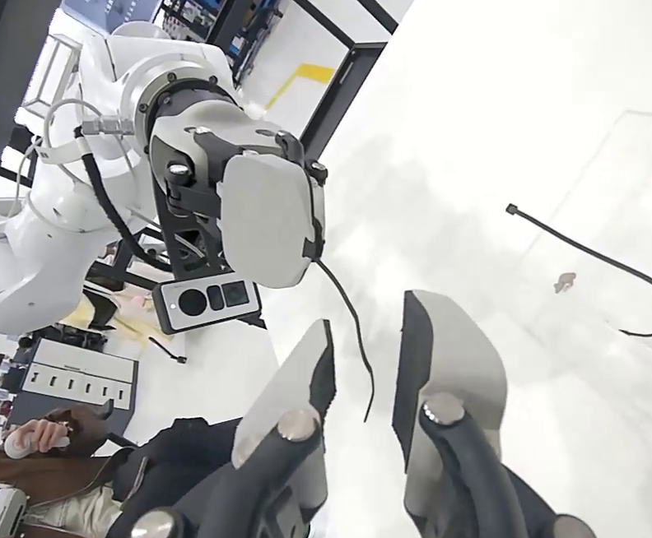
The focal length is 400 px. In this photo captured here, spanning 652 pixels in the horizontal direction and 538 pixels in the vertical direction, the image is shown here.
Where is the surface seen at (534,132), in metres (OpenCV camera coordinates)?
(0.151, -0.099, 0.280)

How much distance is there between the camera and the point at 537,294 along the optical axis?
0.228 metres

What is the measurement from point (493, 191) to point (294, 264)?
188mm

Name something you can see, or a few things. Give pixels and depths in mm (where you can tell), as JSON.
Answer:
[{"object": "zip tie", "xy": [360, 330]}, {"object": "small brown scrap", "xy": [564, 282], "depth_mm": 217}]

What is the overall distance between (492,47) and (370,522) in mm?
407

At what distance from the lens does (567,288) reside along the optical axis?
0.703 feet

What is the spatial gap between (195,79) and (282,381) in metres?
0.222

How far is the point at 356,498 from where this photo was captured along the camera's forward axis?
10.47 inches

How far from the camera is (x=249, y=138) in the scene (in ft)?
0.682

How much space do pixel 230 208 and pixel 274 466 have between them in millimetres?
127

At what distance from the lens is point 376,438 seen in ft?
0.900

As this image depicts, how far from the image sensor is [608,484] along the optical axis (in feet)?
0.521

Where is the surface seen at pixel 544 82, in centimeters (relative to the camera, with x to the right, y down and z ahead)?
(16.5, -14.2, 29.0)

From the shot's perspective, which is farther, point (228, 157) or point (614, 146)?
point (614, 146)

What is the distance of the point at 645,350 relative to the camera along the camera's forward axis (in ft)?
0.558

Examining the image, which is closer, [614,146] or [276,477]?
[276,477]

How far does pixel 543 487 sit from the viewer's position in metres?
0.180

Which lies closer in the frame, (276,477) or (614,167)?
(276,477)
